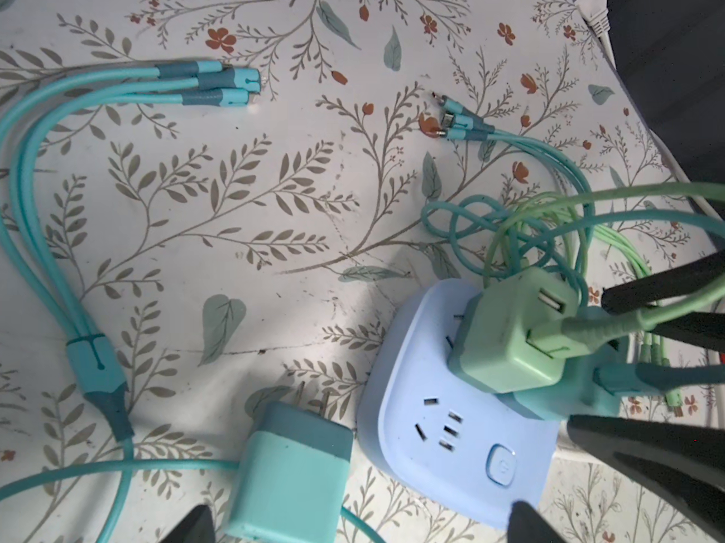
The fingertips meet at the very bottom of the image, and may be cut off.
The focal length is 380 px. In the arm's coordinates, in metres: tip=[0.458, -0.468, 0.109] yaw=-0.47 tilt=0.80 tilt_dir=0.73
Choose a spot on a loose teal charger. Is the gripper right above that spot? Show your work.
Loose teal charger: pixel (287, 485)
Spot straight below the gripper: (306, 490)
Error right in the picture ≈ -0.008 m
Error up in the picture ≈ 0.002 m
Picture right, in the arm's axes = (cos(yaw), sin(yaw)) = (cos(-0.47), sin(-0.47)) = (0.892, -0.453)
Picture up, in the arm's axes = (-sin(yaw), cos(yaw)) = (0.453, 0.892)
Move = error right · picture right + error up · picture up = -0.008 · (0.892, -0.453) + 0.002 · (0.453, 0.892) = (-0.006, 0.005) m
New position = tip + move = (0.458, -0.468) + (-0.006, 0.005) = (0.452, -0.463) m
Length of the move = √((-0.006)² + 0.005²) = 0.008 m
Lined up (within 0.02 m)? 0.008 < 0.02, so yes
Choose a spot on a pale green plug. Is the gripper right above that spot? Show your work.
Pale green plug: pixel (505, 334)
Spot straight below the gripper: (306, 490)
Error right in the picture ≈ 0.064 m
Error up in the picture ≈ 0.053 m
Picture right, in the arm's axes = (cos(yaw), sin(yaw)) = (cos(-0.47), sin(-0.47)) = (0.892, -0.453)
Picture up, in the arm's axes = (-sin(yaw), cos(yaw)) = (0.453, 0.892)
Move = error right · picture right + error up · picture up = 0.064 · (0.892, -0.453) + 0.053 · (0.453, 0.892) = (0.081, 0.018) m
New position = tip + move = (0.458, -0.468) + (0.081, 0.018) = (0.539, -0.450) m
Length of the move = √(0.081² + 0.018²) = 0.083 m
Lined up (within 0.02 m)? 0.083 ≥ 0.02, so no
